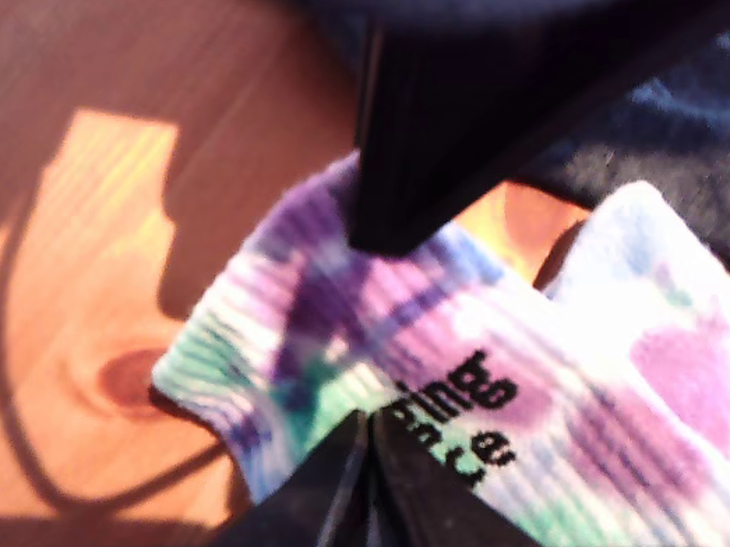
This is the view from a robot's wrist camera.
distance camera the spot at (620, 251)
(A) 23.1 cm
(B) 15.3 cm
(B)
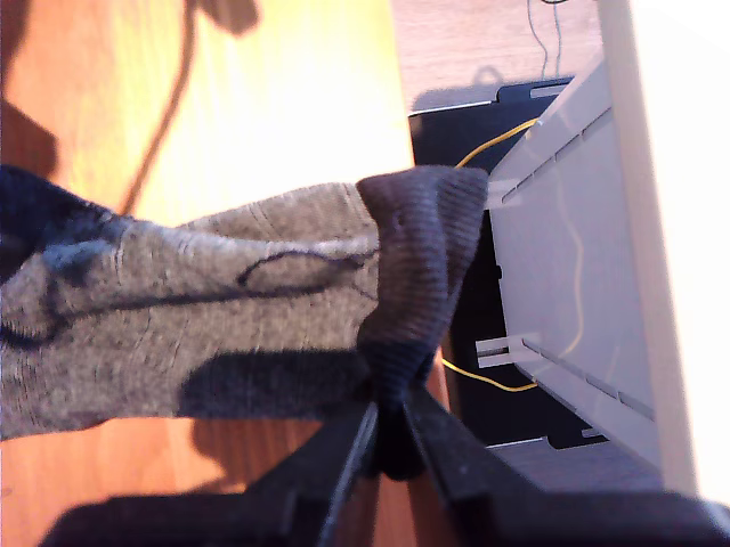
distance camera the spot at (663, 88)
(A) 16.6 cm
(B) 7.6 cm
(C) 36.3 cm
(A)
